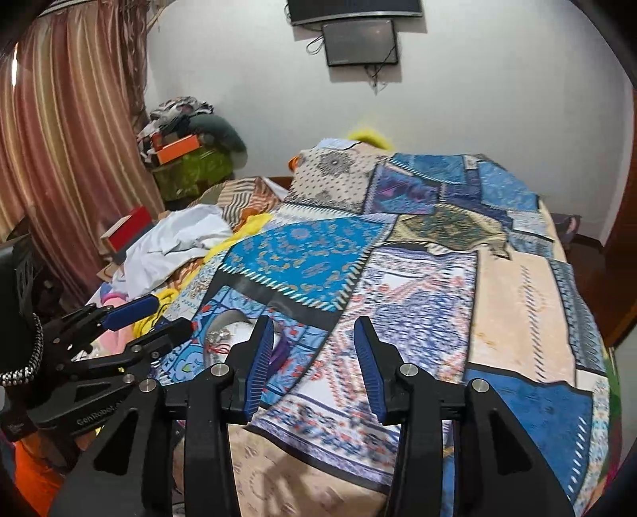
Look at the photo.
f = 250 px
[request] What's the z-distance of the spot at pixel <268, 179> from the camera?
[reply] The spot at pixel <268, 179> sits 1027 mm from the camera.
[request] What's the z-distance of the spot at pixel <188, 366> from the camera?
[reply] The spot at pixel <188, 366> sits 268 mm from the camera.
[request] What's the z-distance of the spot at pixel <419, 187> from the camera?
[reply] The spot at pixel <419, 187> sits 622 mm from the camera.
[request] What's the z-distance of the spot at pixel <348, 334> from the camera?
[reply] The spot at pixel <348, 334> sits 280 mm from the camera.
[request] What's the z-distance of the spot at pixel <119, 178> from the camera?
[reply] The spot at pixel <119, 178> sits 1269 mm from the camera.
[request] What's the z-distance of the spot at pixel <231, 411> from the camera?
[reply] The spot at pixel <231, 411> sits 63 mm from the camera.
